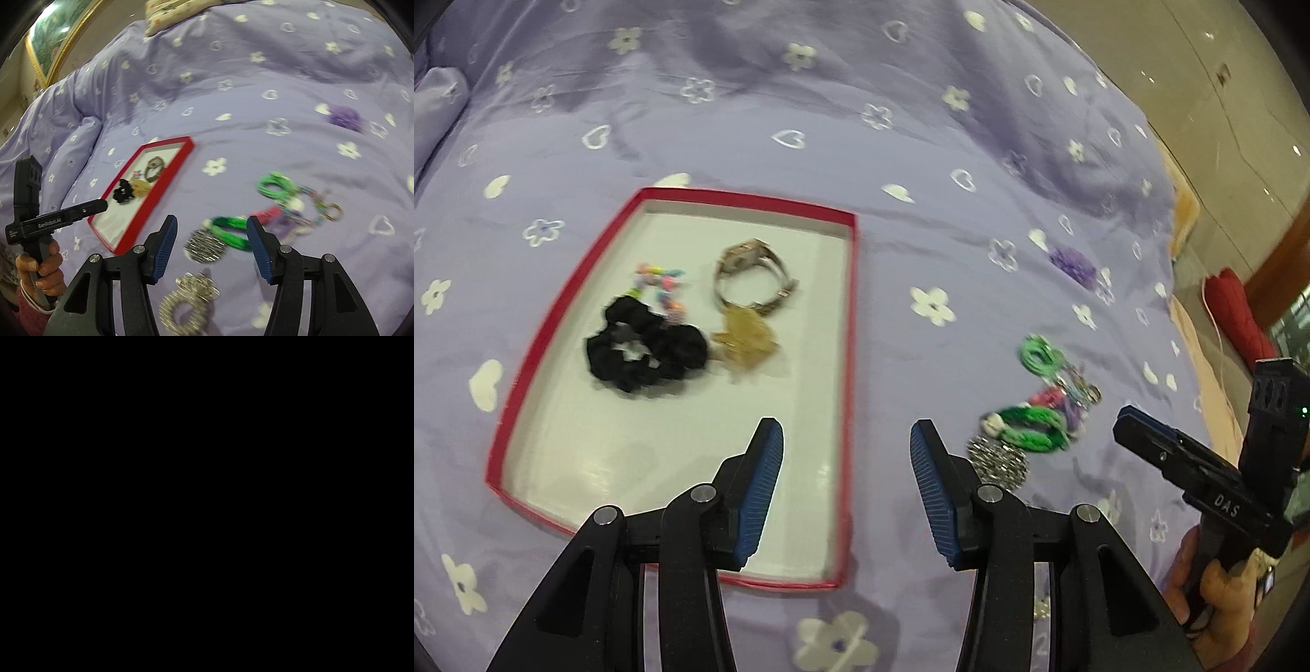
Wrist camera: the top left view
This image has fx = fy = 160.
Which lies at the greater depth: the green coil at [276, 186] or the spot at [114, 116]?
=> The more distant is the spot at [114, 116].
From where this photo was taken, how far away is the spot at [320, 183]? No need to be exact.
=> The camera is 7 inches from the spot at [320, 183].
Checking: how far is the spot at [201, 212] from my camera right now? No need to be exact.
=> 9 inches.
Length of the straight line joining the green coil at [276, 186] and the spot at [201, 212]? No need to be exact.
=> 5 inches or so.
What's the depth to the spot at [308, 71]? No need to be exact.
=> Approximately 12 inches.
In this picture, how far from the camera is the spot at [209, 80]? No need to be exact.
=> 18 inches, roughly.
